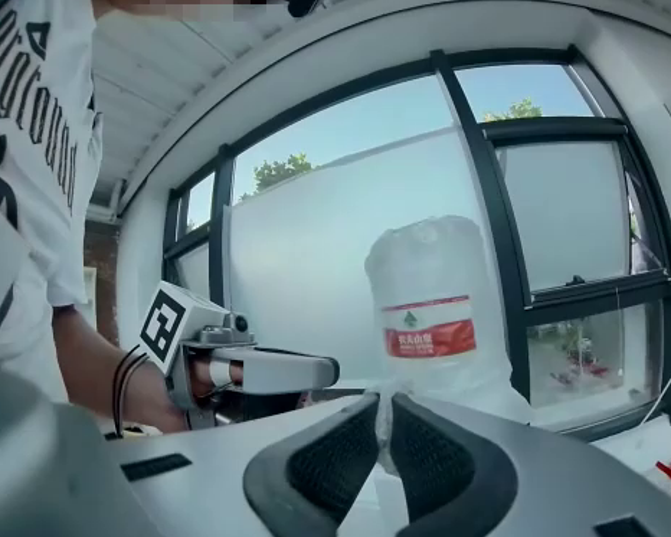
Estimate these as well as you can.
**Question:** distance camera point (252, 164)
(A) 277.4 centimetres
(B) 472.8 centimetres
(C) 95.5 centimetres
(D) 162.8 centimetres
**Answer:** (D)

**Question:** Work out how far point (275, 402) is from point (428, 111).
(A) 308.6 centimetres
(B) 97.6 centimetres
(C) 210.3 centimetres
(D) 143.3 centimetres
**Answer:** (D)

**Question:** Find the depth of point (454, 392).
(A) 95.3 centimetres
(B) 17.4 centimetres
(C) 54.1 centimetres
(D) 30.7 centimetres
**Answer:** (D)

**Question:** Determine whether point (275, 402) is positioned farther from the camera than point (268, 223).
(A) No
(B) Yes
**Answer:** (A)

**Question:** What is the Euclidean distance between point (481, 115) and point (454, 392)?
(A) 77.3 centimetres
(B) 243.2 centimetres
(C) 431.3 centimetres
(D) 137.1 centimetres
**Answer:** (D)

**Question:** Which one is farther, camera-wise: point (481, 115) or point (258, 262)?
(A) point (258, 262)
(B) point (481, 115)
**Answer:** (A)

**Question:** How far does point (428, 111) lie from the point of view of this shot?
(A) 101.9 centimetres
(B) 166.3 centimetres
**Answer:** (A)

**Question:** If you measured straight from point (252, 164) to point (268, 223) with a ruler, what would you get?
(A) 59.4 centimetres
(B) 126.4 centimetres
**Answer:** (A)

